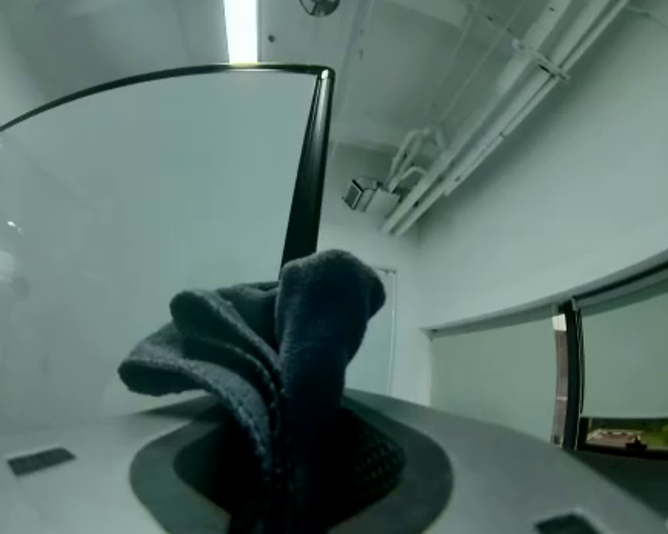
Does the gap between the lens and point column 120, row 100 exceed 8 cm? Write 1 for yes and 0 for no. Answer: 1
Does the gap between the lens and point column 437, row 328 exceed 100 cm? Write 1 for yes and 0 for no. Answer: 1
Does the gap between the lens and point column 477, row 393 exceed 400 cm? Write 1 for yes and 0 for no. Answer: 0
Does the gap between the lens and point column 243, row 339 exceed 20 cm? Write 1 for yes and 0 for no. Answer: 0
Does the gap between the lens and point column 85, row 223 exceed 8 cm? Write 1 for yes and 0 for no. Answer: 1
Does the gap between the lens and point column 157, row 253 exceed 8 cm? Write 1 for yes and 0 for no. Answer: 1
